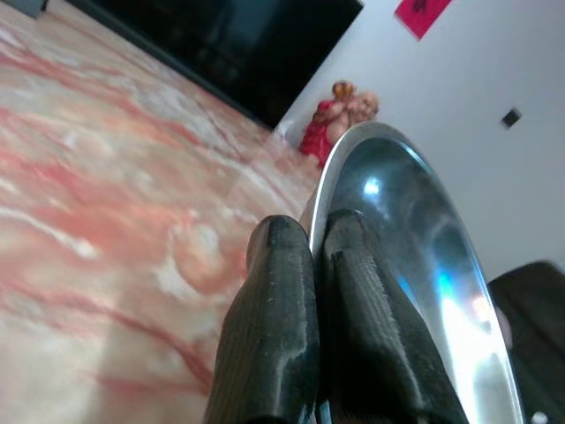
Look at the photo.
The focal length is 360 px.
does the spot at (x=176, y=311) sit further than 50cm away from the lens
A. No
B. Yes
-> A
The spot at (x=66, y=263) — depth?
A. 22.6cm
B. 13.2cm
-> A
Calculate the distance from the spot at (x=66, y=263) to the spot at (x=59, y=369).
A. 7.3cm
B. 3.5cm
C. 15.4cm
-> A
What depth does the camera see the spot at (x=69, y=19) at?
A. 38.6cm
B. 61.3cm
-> B
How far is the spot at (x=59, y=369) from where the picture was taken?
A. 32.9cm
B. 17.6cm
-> B
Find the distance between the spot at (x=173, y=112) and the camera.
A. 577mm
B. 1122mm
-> A
